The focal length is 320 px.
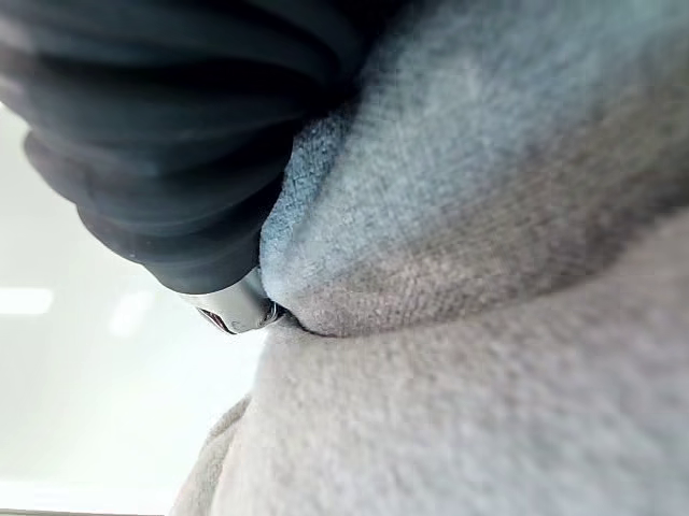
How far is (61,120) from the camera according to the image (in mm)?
41

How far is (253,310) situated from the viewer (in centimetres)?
8.9

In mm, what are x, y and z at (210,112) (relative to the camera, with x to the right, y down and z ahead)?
(-16, -21, 43)

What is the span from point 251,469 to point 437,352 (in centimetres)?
4.4

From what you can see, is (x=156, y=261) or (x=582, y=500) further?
(x=156, y=261)

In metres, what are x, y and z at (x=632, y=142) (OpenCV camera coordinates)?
(0.034, -0.015, 0.037)

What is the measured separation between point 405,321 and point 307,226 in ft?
0.090

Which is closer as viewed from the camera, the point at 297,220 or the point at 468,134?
the point at 468,134

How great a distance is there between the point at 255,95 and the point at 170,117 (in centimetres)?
1.1

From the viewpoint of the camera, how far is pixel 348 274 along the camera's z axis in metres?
0.065

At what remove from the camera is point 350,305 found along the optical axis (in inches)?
2.69

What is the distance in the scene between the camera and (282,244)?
0.072 metres

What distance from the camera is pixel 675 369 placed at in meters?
0.032

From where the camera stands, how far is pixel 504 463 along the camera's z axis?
39mm

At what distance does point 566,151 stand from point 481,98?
0.042 ft

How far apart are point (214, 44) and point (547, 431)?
59 millimetres

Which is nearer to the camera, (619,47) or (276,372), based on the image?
(619,47)

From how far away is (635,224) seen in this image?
1.52 inches

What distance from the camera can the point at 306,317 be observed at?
7.6cm

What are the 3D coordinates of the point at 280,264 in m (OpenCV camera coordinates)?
(-0.013, -0.001, 0.074)

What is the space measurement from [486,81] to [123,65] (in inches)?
1.75
